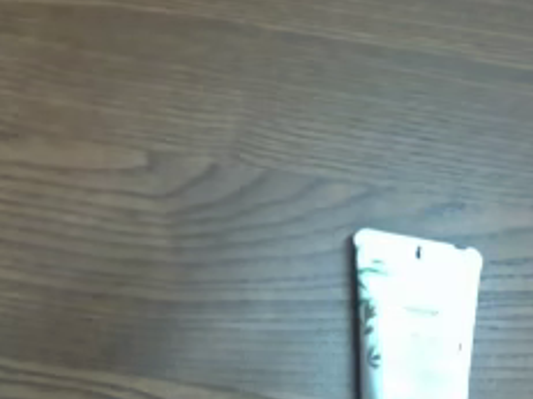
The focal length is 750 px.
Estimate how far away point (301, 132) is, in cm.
44.7
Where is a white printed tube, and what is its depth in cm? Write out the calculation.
Pixel: (418, 273)
Edge pixels: (363, 393), (467, 393)
Size in the image = 467 - 363 = 104 px
Physical size: about 5.5 cm
Depth = focal length * physical size / size in the image = 750 * 5.5 / 104 = 39.7 cm
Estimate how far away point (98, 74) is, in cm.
44.5
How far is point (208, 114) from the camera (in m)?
0.445
